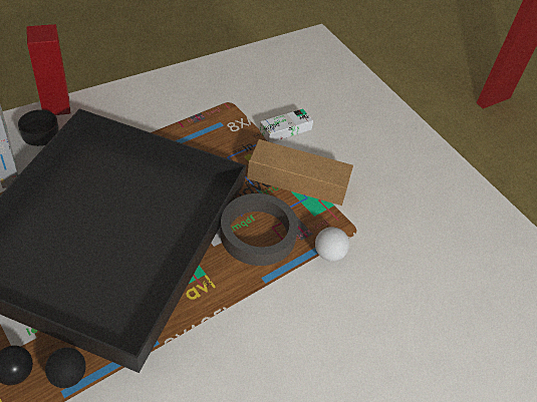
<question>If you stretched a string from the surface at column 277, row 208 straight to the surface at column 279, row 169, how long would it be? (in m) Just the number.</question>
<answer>0.056</answer>
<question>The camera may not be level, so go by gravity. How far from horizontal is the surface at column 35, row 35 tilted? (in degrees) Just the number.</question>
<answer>0</answer>
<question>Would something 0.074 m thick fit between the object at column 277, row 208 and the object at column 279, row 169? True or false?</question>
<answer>False</answer>
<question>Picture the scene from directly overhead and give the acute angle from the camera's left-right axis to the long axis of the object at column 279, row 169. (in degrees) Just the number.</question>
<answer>16</answer>
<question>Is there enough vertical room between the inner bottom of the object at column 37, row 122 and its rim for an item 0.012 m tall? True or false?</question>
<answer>True</answer>
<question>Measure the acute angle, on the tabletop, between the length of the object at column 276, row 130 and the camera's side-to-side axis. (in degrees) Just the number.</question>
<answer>29</answer>
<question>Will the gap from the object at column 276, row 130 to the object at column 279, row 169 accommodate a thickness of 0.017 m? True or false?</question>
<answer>True</answer>
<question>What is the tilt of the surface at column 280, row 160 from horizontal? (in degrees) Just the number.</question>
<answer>0</answer>
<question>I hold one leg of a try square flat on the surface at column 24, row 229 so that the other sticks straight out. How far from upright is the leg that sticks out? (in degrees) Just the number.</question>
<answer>0</answer>
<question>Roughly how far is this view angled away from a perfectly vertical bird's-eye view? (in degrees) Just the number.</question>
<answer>41</answer>
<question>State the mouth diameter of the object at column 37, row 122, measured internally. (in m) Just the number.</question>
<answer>0.050</answer>
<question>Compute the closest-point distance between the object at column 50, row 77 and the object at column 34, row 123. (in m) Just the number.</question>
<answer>0.008</answer>
